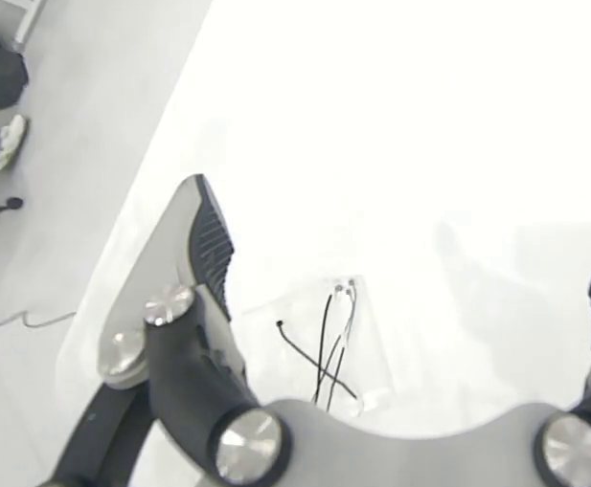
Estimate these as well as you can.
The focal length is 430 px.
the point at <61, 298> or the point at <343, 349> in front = The point at <343, 349>
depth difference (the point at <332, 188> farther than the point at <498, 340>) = 9.2cm
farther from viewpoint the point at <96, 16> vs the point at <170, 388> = The point at <96, 16>
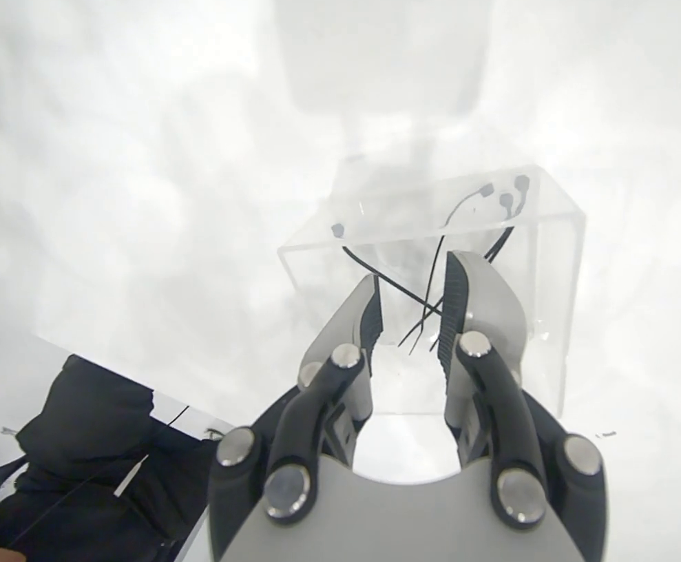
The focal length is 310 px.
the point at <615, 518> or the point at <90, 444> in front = The point at <615, 518>
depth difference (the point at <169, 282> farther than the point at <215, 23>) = 8.4cm
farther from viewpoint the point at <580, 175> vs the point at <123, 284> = The point at <123, 284>
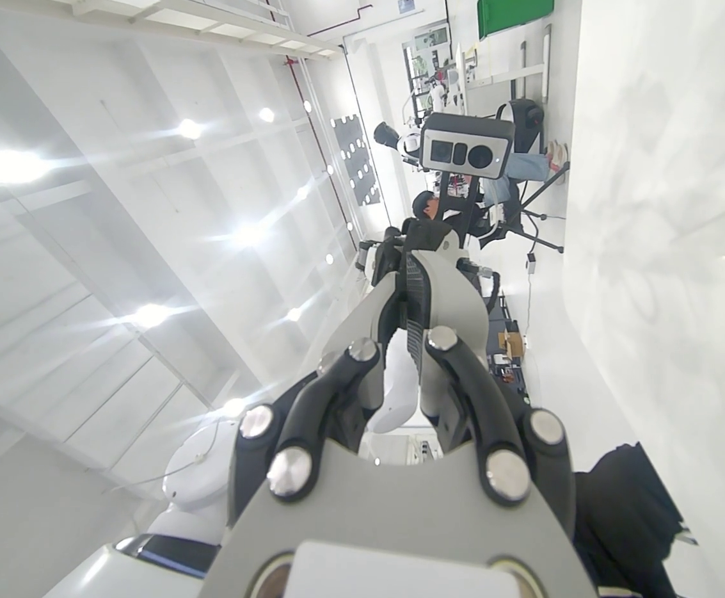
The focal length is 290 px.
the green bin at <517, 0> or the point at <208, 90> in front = The green bin at <517, 0>
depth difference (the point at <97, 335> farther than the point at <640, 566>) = 385.2cm
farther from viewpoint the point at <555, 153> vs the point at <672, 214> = The point at <555, 153>
